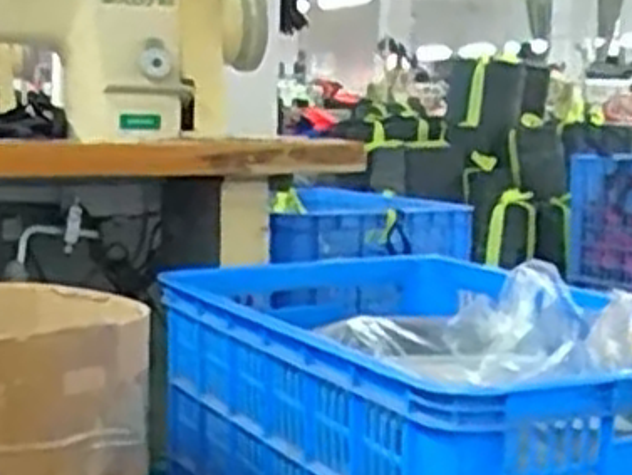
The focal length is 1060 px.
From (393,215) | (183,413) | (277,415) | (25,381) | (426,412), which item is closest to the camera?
(25,381)

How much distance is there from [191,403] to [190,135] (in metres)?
0.399

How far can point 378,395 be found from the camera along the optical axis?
840mm

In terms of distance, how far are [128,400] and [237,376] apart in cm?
29.2

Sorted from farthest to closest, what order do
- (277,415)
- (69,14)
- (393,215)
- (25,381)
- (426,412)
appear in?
(393,215) → (69,14) → (277,415) → (426,412) → (25,381)

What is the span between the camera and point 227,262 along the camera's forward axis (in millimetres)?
1324

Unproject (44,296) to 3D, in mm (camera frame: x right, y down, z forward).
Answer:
(-278, 60, 1075)

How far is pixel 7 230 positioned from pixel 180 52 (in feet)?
1.171

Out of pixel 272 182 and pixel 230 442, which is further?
pixel 272 182

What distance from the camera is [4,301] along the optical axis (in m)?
1.098

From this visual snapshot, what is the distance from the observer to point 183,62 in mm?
1415

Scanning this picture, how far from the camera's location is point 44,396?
69.0 cm

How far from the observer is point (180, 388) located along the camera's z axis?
3.943 feet

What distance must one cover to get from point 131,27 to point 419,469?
78.3 cm

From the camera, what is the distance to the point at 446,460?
0.794 metres

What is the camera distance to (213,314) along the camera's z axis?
3.585 ft

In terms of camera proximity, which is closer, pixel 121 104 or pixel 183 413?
pixel 183 413

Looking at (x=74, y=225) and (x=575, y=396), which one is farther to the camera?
(x=74, y=225)

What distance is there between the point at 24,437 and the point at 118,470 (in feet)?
0.373

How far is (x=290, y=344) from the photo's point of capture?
3.135 ft

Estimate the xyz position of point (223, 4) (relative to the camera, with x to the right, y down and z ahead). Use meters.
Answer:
(-0.125, -0.316, 1.421)

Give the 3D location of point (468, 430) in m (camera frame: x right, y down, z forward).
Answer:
(0.110, 0.139, 0.779)
